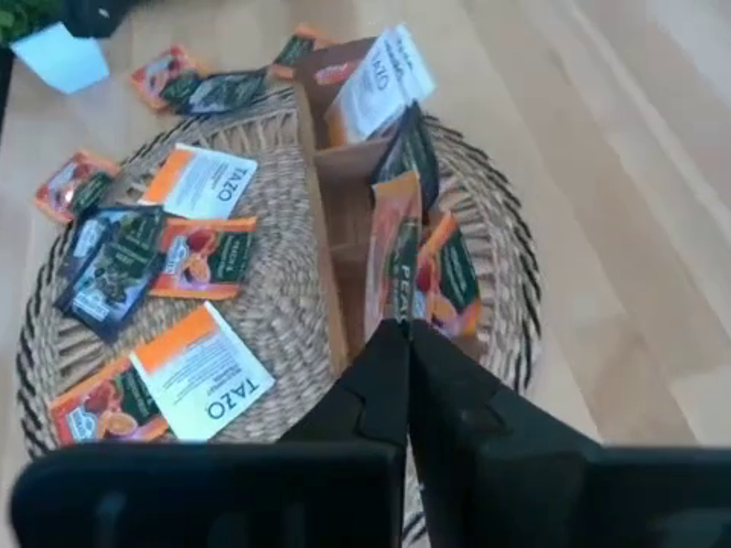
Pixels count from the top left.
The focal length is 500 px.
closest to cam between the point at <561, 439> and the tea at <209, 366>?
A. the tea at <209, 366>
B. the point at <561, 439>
B
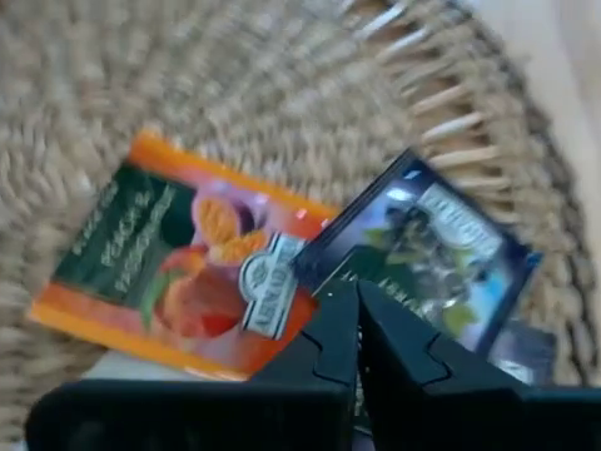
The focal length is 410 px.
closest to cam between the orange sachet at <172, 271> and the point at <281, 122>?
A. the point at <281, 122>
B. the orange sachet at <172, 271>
B
